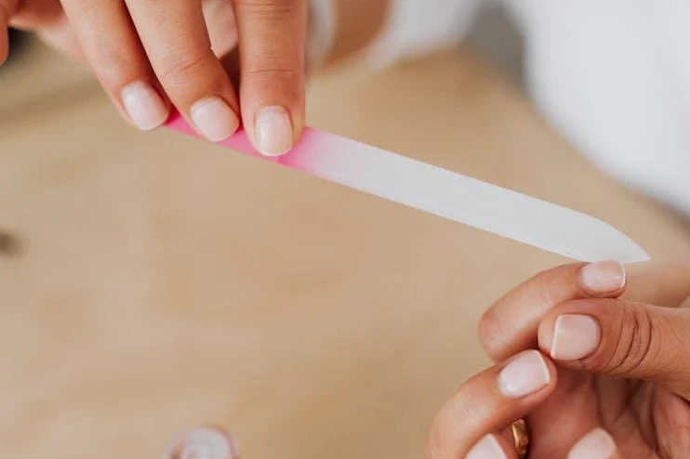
Prompt: distance from camera to the nail file at pixel (445, 193)?
Response: Close to 14.6 in.

Prompt: how far is it the nail file at pixel (445, 193) to the surface at (32, 292)
Response: About 7.5 in apart.

Prompt: How far away does the surface at (446, 369) sit from the point where this was shot?
Response: I'd estimate 18.3 in.

Prompt: Can you estimate how far the surface at (414, 305) is from the surface at (235, 294)?
Response: Roughly 2.5 in.

Prompt: What is the depth value of the surface at (414, 305)?
Response: Looks like 19.2 in.

Prompt: Give me the range from the camera to the surface at (32, 292).
Response: Estimated at 19.3 in.

Prompt: Taking 8 in as the threshold, is the surface at (235, 294) beyond it from the camera? (Y/N)
Response: Y

